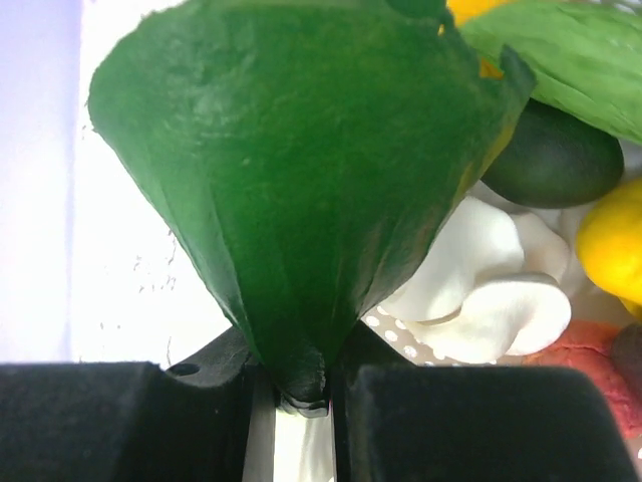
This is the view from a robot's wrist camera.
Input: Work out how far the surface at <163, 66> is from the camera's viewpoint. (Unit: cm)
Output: about 6.1 cm
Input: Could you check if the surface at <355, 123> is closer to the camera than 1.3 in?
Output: no
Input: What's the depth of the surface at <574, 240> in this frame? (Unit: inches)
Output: about 8.4 in
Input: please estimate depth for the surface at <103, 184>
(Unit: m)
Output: about 0.527 m
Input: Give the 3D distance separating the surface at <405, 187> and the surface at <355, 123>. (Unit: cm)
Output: about 1.6 cm
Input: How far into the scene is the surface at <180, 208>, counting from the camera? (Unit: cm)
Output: about 7.1 cm
